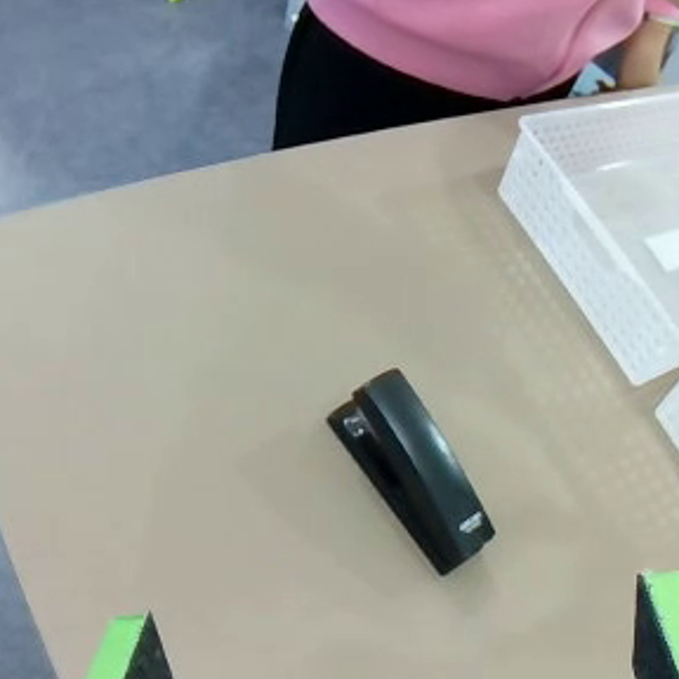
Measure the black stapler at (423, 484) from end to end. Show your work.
Physical size ≈ 11.1 cm
Endpoints: (360, 390), (470, 555)
Apparent size = √((470 − 360)² + (555 − 390)²) = 198 px
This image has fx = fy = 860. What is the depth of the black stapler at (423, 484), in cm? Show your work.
Depth = focal length × physical size ÷ apparent size = 860 × 11.1 ÷ 198 = 48.2 cm
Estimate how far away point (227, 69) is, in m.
1.98
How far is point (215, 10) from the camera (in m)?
2.09
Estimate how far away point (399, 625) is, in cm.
46.7
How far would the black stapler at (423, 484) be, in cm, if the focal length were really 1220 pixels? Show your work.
Depth = focal length × physical size ÷ apparent size = 1220 × 11.1 ÷ 198 = 68.4 cm
